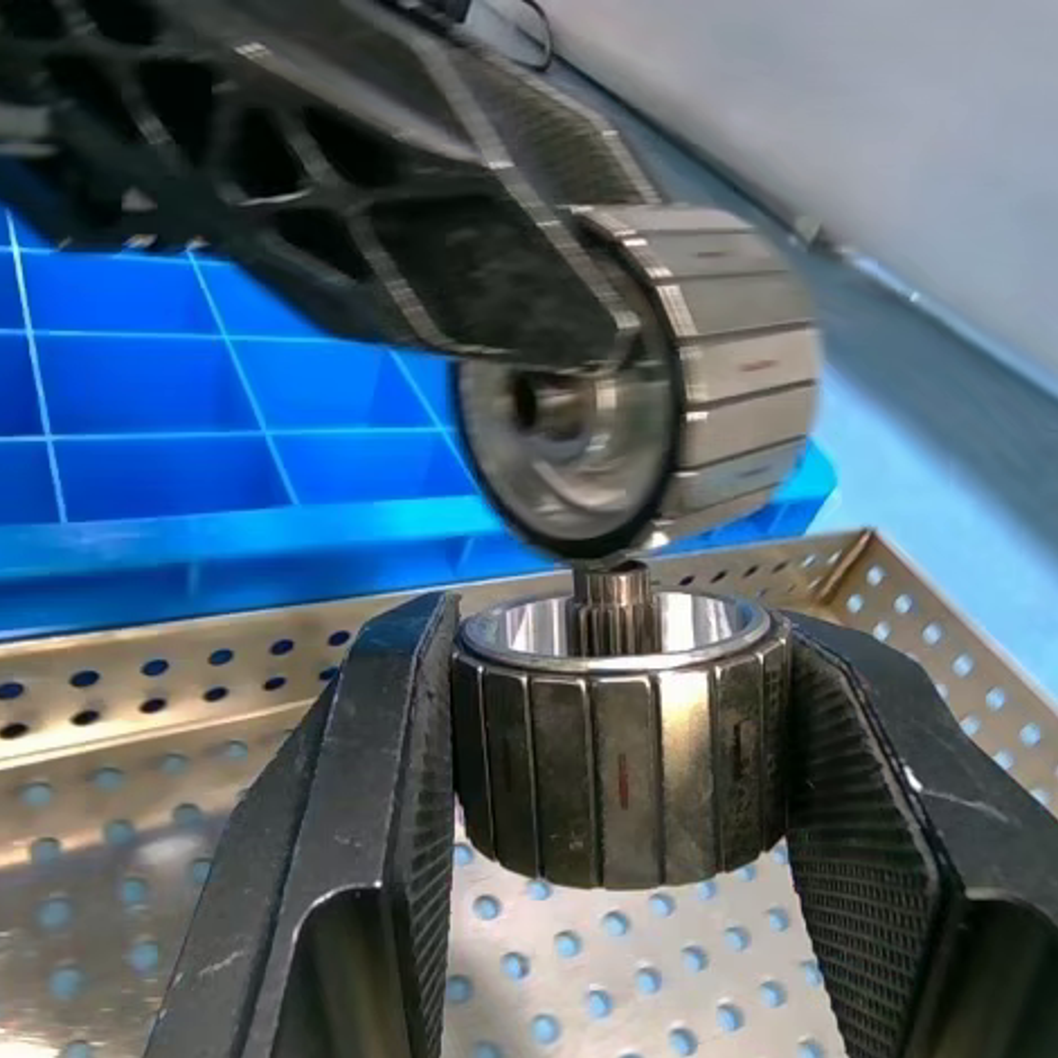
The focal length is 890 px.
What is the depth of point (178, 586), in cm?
19.5
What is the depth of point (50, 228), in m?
0.108
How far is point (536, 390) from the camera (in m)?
0.088
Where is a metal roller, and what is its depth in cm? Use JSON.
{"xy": [640, 455], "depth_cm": 8.3}
